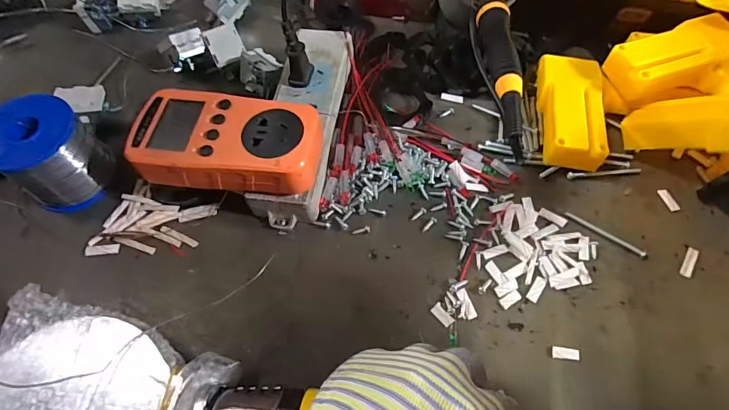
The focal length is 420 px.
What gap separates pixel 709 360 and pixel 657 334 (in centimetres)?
3.3

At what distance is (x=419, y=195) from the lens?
338mm

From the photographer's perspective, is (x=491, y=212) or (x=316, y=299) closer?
(x=316, y=299)

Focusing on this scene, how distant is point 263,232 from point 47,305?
0.456 ft

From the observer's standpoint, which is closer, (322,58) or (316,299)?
(316,299)

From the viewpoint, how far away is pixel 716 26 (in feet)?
1.149

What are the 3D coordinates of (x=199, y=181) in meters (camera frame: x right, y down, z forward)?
(-0.115, -0.016, 0.292)

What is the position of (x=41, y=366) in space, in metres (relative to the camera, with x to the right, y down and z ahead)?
(-0.186, 0.093, 0.241)

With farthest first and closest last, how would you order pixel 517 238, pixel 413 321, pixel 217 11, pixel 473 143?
pixel 217 11
pixel 473 143
pixel 517 238
pixel 413 321

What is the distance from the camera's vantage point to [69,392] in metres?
0.240

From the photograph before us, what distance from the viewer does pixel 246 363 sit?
0.903 feet

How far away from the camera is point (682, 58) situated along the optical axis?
1.113 feet

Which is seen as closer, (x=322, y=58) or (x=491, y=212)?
(x=491, y=212)

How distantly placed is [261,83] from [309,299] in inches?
7.73

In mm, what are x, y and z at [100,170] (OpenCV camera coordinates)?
(-210, -28, 333)

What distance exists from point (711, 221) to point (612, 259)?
0.090m

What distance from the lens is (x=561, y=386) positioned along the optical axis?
0.268 meters

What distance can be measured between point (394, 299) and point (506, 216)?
0.111 meters

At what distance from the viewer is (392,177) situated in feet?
1.121

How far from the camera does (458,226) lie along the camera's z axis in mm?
323

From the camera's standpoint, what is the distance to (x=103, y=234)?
1.048 feet

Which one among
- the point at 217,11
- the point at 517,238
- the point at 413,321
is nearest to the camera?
the point at 413,321

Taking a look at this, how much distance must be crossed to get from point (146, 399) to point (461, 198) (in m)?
0.252
